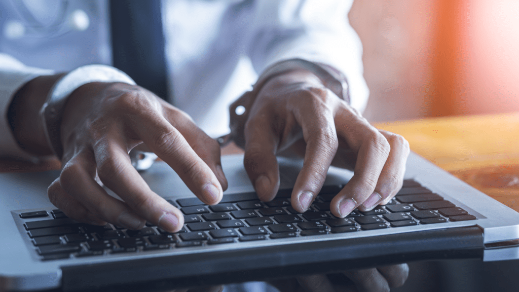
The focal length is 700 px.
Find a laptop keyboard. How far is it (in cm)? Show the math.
Location: (234, 223)
Edges: (31, 239), (474, 217)
Apparent size = sqrt((474 - 31)^2 + (239 - 217)^2) = 444 px
Physical size ≈ 26.5 cm
Depth = focal length * physical size / apparent size = 700 * 26.5 / 444 = 41.8 cm
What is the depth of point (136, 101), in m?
0.46
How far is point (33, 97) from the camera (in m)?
0.62
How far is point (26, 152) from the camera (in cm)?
63.3
